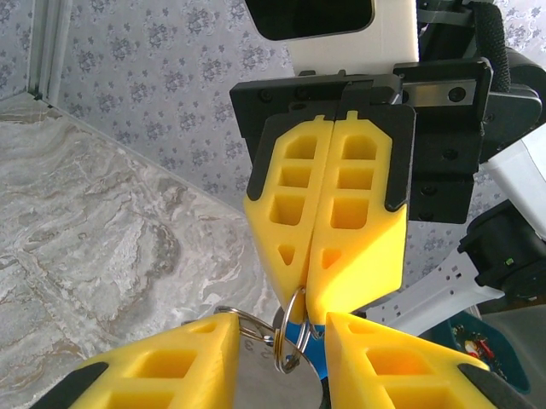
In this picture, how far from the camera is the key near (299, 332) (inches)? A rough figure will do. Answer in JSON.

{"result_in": 4}

